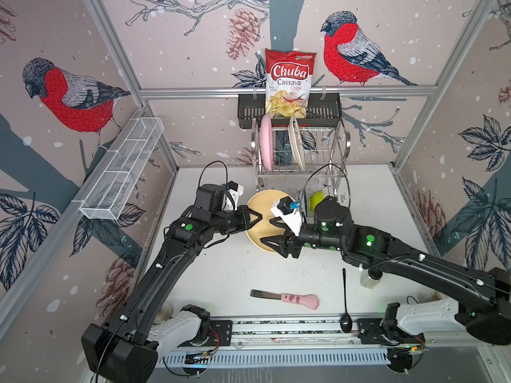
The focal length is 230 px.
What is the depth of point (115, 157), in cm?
77.0
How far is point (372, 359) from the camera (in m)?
0.70
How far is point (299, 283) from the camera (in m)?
0.85
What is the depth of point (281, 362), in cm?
70.2
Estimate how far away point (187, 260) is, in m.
0.49
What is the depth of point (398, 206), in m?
1.07
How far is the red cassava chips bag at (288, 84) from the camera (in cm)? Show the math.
Endpoints: (265, 82), (310, 86)
Physical size ≈ 16.9 cm
Size in the image = √((310 − 265)² + (86 − 82)²) = 45 px
Depth = focal length × physical size / size in the image = 230 × 16.9 / 45 = 86.4 cm
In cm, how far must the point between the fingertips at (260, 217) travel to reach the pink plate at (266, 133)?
26.2
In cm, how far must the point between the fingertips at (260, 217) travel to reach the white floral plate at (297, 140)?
34.1
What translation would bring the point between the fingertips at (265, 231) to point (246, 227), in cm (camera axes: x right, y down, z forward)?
-5.1, -0.9, 0.0
